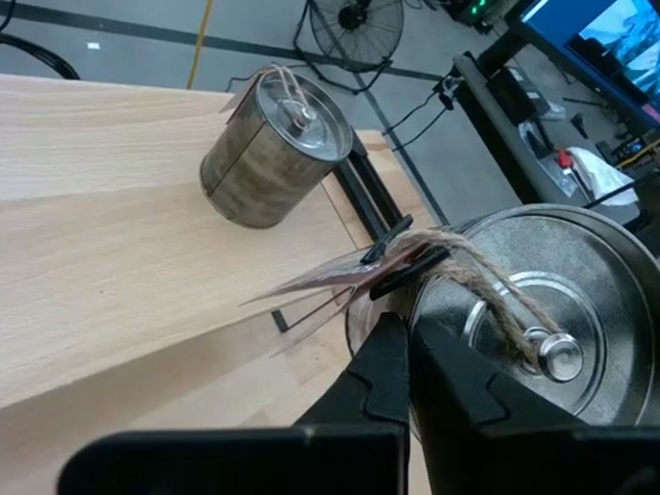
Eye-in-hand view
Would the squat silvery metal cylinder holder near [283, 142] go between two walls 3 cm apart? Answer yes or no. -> No
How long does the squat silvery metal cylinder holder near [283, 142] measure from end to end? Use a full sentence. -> The overall length of the squat silvery metal cylinder holder near [283, 142] works out to 11.5 cm.
